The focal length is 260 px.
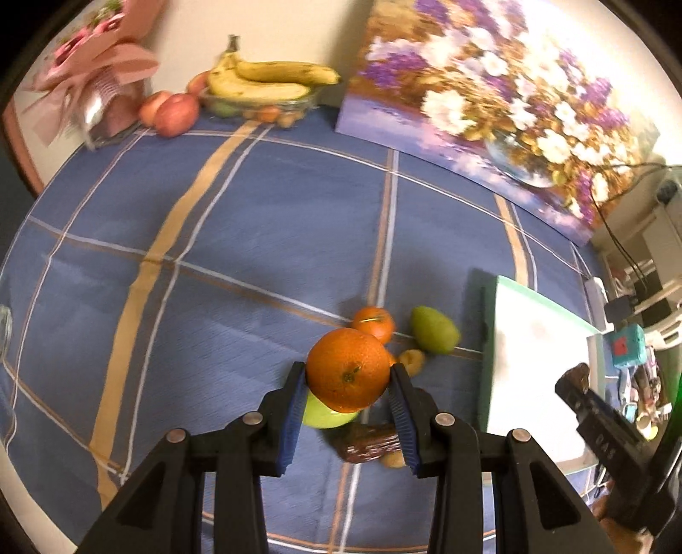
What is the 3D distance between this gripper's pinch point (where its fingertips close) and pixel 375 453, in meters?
0.088

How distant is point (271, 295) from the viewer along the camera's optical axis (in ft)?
0.735

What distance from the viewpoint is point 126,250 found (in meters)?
0.203

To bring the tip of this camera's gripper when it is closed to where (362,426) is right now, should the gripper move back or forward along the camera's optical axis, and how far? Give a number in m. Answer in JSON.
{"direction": "forward", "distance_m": 0.043}

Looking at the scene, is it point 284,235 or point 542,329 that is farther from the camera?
point 542,329

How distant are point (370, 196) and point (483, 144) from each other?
0.220 meters

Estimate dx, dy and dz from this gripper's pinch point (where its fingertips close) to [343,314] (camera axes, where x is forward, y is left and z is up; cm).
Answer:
(10.2, 0.1, 2.2)

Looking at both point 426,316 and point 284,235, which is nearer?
point 426,316

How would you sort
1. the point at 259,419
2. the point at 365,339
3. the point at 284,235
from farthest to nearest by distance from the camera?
the point at 284,235 > the point at 365,339 > the point at 259,419

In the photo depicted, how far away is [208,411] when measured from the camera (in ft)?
0.576

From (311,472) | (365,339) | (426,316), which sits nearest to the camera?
(365,339)

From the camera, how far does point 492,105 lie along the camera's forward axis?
25.8 cm

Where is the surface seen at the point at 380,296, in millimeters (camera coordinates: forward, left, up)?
(247, -34, 3)

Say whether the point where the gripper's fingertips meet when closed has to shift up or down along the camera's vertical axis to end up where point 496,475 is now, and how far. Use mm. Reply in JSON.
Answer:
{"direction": "down", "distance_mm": 21}

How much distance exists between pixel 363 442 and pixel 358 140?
38.6 centimetres

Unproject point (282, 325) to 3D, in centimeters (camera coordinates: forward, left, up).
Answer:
(21.6, 5.3, -2.2)

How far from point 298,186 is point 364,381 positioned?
0.249 metres

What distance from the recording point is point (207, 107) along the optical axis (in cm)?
28.4

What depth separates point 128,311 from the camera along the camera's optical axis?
185mm

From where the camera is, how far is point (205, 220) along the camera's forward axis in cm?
23.6

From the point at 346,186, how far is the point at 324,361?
0.818ft

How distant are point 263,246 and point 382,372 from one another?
0.610 feet

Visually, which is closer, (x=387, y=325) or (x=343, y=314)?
(x=387, y=325)

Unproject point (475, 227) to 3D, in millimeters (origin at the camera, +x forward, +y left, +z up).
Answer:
(317, -180, 99)

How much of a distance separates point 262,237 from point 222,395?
0.498ft

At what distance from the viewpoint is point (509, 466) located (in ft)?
0.174

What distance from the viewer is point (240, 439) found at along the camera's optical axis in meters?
0.063
